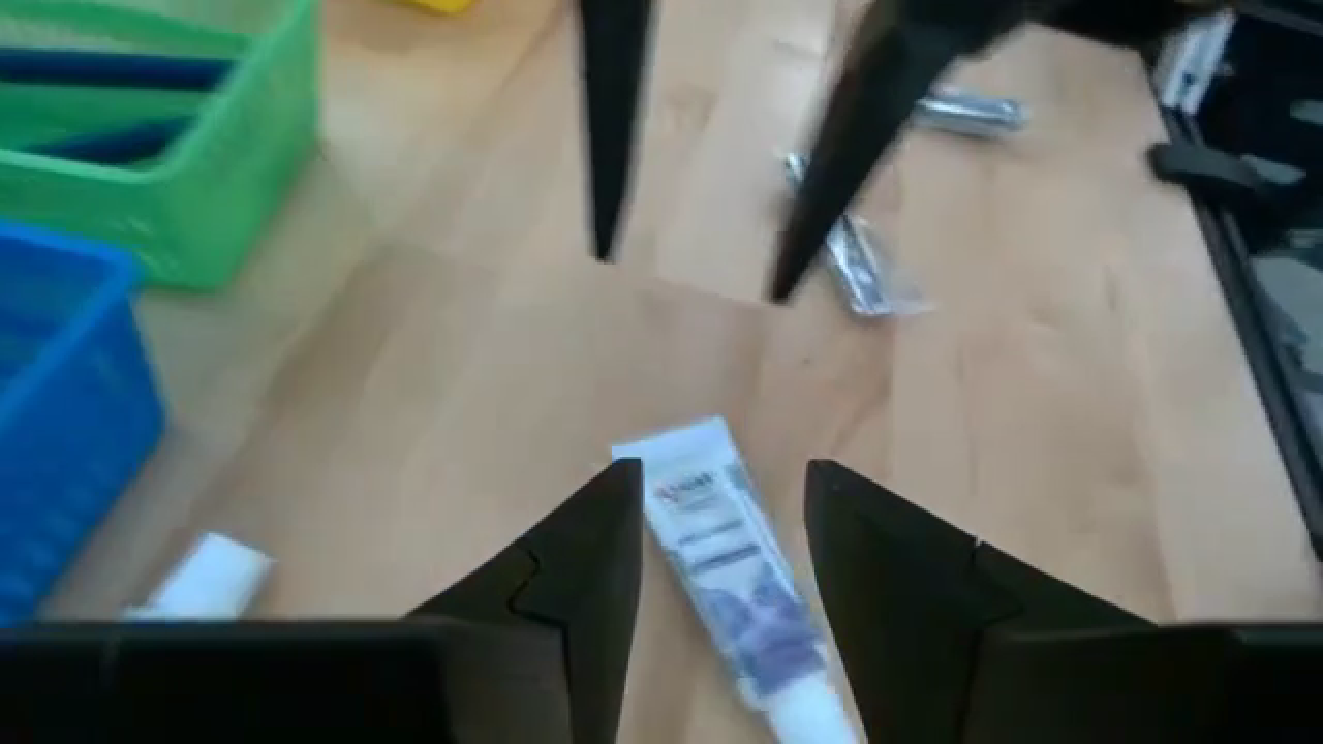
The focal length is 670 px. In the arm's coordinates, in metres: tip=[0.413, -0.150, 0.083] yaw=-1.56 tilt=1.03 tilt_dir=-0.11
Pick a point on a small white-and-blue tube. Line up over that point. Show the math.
Small white-and-blue tube: at (728, 563)
Spot straight below the gripper: (644, 645)
Gap right in the picture ≈ 0.018 m
Gap up in the picture ≈ 0.017 m
Picture right, in the arm's axes = (cos(yaw), sin(yaw)) = (cos(-1.56), sin(-1.56)) = (0.011, -1.000)
Picture up, in the arm's axes = (-sin(yaw), cos(yaw)) = (1.000, 0.011)
Move = gap right × picture right + gap up × picture up = 0.018 × (0.011, -1.000) + 0.017 × (1.000, 0.011) = (0.017, -0.018) m
New position = tip + move = (0.413, -0.150) + (0.017, -0.018) = (0.430, -0.168) m
Distance to move = √(0.017² + (-0.018)²) = 0.025 m
Lined up before the move (within 0.02 m)? 0.025 ≥ 0.02, so no
